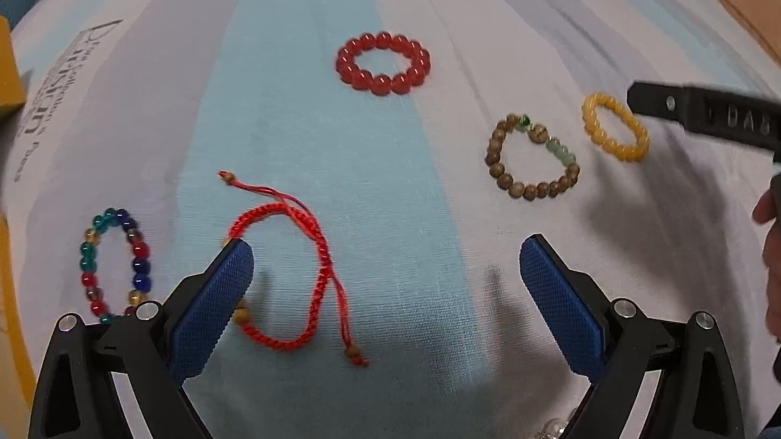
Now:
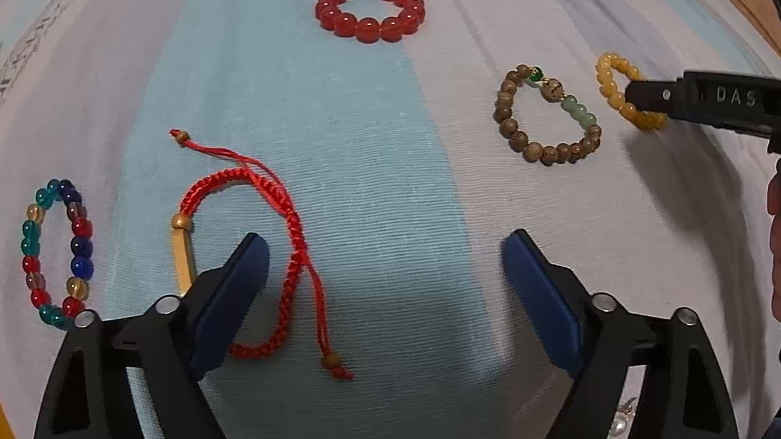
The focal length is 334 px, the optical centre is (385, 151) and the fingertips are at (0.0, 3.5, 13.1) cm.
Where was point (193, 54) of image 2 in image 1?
[233, 101]
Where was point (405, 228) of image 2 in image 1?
[413, 252]
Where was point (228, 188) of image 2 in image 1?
[268, 219]
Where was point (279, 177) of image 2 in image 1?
[310, 210]
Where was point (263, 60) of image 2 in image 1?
[294, 110]
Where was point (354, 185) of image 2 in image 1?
[373, 218]
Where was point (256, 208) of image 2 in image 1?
[291, 234]
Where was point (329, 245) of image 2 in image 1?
[353, 263]
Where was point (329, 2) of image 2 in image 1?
[348, 58]
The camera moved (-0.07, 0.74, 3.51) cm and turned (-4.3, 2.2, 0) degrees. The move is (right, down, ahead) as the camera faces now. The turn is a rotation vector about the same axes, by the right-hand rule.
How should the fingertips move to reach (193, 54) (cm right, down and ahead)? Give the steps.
Match in image 1: (233, 101)
Lens distortion: too large to triangulate
Estimated depth ~ 16.5 cm
Right of the camera ~ -11.2 cm
Down from the camera ~ -5.6 cm
From the fingertips = (right, down, depth) - fingertips = (-11.2, -5.6, 16.5) - (0.0, 3.5, 13.1) = (-11.2, -9.1, 3.4) cm
Is that point where the fingertips would close? no
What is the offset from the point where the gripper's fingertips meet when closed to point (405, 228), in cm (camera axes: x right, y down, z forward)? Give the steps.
Match in image 1: (413, 252)
Lens distortion: small
Corrected for the turn = (413, 252) rotated by (4.3, -2.2, 0) degrees = (400, 225)
Parallax in x = 400 - 405 = -5 px, too small to triangulate
Estimated depth ~ 11.8 cm
Right of the camera = (x - centre x) * depth / focal length = (405 - 385) * 11.8 / 334 = 0.7 cm
Down from the camera = (y - centre y) * depth / focal length = (228 - 151) * 11.8 / 334 = 2.7 cm
From the fingertips = (right, down, depth) - fingertips = (0.7, 2.7, 11.8) - (0.0, 3.5, 13.1) = (0.7, -0.8, -1.3) cm
Is that point where the fingertips would close? maybe
